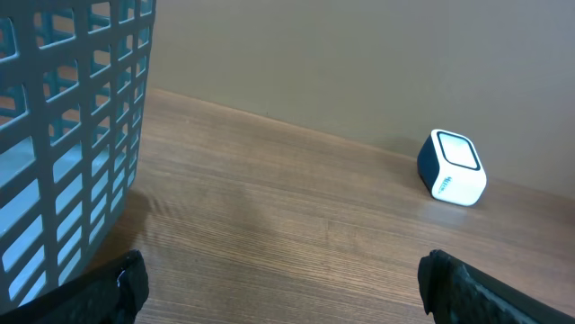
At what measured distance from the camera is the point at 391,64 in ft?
1.821

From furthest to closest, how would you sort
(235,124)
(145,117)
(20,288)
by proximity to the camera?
(235,124) > (145,117) > (20,288)

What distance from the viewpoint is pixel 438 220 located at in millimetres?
464

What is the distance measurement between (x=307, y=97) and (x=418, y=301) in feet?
1.366

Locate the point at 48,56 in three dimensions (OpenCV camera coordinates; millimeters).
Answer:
(-94, -42, 113)

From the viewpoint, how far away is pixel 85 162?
0.176 meters

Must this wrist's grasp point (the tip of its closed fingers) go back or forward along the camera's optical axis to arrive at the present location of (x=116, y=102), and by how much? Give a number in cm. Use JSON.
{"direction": "forward", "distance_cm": 10.7}

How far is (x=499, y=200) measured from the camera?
57.9 centimetres

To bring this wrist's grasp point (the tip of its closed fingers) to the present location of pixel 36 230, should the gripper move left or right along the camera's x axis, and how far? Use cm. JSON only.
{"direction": "left", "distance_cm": 13.1}

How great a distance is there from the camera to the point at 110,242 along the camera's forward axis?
0.283m

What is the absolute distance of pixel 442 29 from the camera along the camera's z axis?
20.29 inches

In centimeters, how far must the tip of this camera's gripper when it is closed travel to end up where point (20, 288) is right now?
14.3

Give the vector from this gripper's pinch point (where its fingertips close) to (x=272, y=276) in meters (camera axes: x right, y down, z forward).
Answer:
(-0.015, 0.083, 0.203)

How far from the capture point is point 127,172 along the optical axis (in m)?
0.270

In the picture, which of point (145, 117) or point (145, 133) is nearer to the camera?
point (145, 133)

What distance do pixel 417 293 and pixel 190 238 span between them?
26.0 centimetres

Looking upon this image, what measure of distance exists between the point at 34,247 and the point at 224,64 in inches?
19.48

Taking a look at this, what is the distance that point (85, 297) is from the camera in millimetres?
68

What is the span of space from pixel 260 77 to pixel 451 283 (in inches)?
21.87

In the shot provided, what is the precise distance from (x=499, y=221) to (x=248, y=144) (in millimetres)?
461

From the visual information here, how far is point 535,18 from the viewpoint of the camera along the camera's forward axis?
0.495m

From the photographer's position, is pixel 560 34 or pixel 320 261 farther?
pixel 560 34

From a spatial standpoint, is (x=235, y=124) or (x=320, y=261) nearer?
(x=320, y=261)

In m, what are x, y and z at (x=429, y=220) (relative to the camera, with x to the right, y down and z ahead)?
(0.222, 0.091, 0.455)

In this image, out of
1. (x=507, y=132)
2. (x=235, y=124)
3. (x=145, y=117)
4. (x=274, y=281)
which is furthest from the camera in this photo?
(x=507, y=132)

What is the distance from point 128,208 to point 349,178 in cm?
33.4

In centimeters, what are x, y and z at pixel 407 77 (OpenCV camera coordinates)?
(23.2, -16.5, 56.6)
